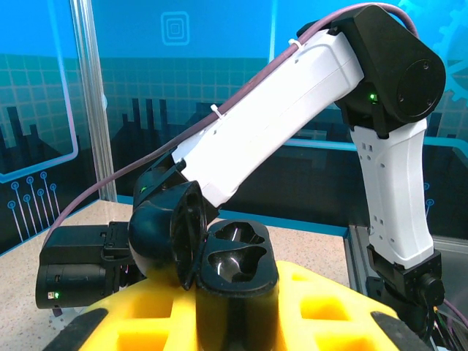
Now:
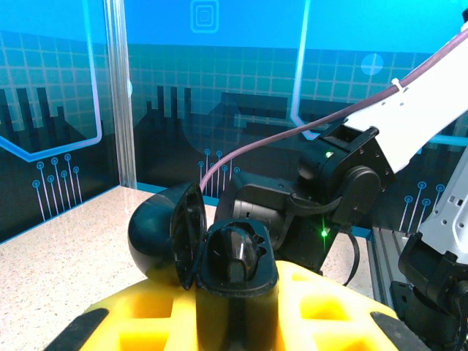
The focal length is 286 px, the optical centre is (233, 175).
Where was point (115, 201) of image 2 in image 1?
[95, 216]
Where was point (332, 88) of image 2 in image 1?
hidden
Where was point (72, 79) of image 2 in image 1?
[44, 96]
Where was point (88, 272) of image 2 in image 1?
hidden
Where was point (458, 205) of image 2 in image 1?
moved
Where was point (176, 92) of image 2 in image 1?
[151, 104]
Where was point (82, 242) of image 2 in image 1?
hidden
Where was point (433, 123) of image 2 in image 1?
moved
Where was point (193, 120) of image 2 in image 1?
[170, 131]
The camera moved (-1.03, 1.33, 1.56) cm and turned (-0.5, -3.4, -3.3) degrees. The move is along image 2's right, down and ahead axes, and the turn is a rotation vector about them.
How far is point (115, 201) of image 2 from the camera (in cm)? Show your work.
Same point in image 1: (95, 216)
Lens distortion: small
Without the rotation = (95, 216) rotated by (0.5, 3.4, 3.3) degrees = (114, 205)
Disparity in y = 205 - 201 = 4 px, too small to triangulate
Depth ≈ 77.1 cm
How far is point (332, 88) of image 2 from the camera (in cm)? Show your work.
Same point in image 1: hidden, so can't triangulate
Depth ≈ 64.4 cm
